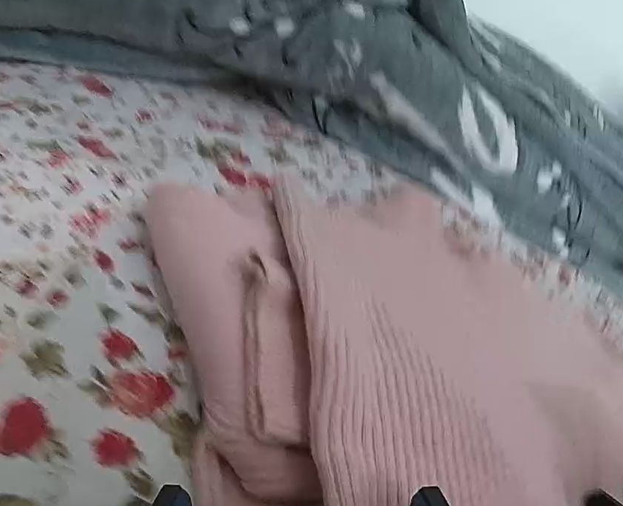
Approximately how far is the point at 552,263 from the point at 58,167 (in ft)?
1.559

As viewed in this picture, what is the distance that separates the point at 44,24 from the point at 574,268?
0.602m

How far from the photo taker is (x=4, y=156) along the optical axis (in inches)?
7.98

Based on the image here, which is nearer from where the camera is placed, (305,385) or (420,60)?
(305,385)

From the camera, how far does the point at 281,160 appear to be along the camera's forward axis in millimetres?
341

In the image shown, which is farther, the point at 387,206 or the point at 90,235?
the point at 387,206

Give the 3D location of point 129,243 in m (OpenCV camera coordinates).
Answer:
(-0.078, -0.007, 0.187)

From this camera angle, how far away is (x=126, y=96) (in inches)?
12.92

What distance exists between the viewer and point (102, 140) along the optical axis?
26.0 centimetres

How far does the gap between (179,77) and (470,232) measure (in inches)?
11.73

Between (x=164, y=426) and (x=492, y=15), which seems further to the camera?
(x=492, y=15)

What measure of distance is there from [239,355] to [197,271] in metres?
0.042

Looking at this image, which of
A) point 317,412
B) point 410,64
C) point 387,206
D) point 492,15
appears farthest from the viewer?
point 492,15

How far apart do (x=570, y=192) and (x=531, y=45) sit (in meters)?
0.385

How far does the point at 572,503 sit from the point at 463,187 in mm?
327

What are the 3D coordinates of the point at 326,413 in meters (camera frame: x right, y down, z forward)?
(0.004, 0.044, 0.121)

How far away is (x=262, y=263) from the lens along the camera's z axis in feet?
0.576

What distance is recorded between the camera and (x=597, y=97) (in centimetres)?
72.8

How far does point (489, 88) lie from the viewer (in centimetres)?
41.9

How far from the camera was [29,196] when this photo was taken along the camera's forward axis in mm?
184

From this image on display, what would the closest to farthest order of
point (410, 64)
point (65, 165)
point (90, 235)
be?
point (90, 235) < point (65, 165) < point (410, 64)

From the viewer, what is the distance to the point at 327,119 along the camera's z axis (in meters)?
0.406

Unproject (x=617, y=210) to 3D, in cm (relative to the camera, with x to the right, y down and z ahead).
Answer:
(36.6, -7.6, 46.5)
